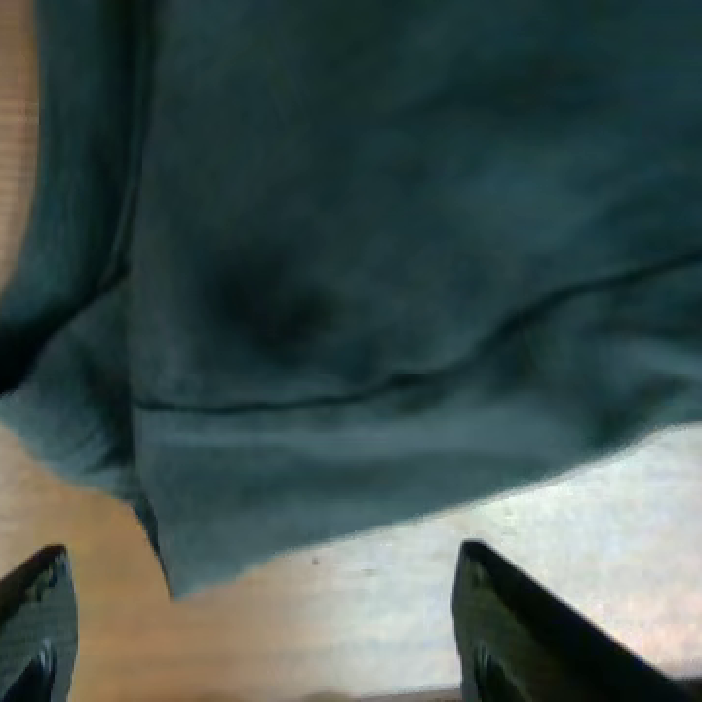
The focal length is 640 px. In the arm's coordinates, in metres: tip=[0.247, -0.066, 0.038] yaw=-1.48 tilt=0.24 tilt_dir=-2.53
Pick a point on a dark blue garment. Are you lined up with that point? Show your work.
Dark blue garment: at (451, 236)
Where the gripper would land: (237, 366)
Gap right in the picture ≈ 0.043 m
Gap up in the picture ≈ 0.027 m
Picture right, in the arm's axes = (cos(yaw), sin(yaw)) = (cos(-1.48), sin(-1.48)) = (0.091, -0.996)
Picture up, in the arm's axes = (-sin(yaw), cos(yaw)) = (0.996, 0.091)
Move = gap right · picture right + gap up · picture up = 0.043 · (0.091, -0.996) + 0.027 · (0.996, 0.091) = (0.031, -0.040) m
Target = tip + move = (0.247, -0.066) + (0.031, -0.040) = (0.278, -0.106) m
Distance to move = √(0.031² + (-0.040)²) = 0.051 m
Lined up (within 0.02 m)? 0.051 ≥ 0.02, so no
